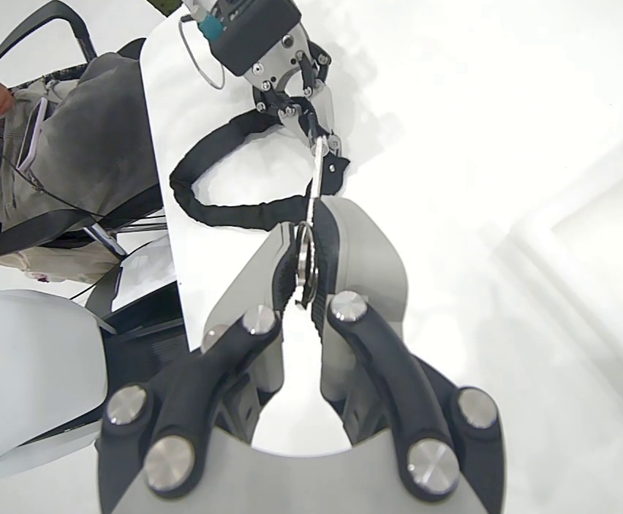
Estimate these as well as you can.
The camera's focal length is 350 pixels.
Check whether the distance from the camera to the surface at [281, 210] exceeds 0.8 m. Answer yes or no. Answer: no
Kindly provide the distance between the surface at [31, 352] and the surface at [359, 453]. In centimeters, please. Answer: 50 cm
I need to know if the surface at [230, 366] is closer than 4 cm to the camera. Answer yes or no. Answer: no
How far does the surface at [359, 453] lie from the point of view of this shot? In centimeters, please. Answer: 6 cm
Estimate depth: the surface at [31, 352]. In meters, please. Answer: 0.42 m
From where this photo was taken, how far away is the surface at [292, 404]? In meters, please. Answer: 0.39 m
